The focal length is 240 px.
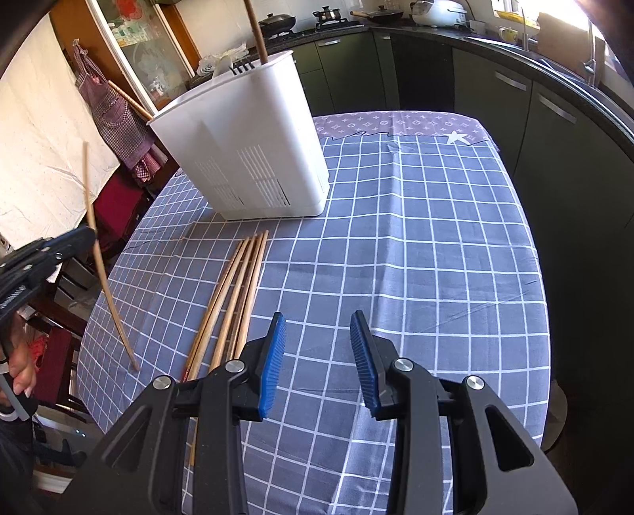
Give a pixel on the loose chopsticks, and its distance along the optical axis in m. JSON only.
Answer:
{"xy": [234, 293], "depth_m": 0.216}

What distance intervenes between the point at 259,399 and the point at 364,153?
0.295 m

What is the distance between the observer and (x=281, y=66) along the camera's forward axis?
0.127m

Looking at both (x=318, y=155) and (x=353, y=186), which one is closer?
(x=318, y=155)

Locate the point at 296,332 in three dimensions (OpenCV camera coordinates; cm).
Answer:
(-1.4, 5.6, 18.5)

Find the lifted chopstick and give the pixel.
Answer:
(99, 261)

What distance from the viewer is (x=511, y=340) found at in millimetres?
130

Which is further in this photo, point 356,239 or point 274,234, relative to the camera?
point 274,234

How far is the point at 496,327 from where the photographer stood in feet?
0.459

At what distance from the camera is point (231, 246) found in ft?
0.845

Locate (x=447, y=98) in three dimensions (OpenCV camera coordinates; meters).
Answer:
(0.564, -0.692, 0.749)

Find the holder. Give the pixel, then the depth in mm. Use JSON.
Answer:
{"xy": [253, 150], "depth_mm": 180}

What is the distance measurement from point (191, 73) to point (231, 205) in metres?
1.825

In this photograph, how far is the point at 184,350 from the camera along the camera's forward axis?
204 mm

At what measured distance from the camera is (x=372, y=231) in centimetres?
21.5

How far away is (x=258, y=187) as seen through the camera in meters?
0.219

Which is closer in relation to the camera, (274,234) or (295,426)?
(295,426)

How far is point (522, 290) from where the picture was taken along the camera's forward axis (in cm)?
14.5

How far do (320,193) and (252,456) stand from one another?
0.237 m

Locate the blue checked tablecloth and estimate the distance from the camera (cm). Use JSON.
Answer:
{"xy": [416, 246], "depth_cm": 19.6}

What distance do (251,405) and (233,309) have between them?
0.155 m
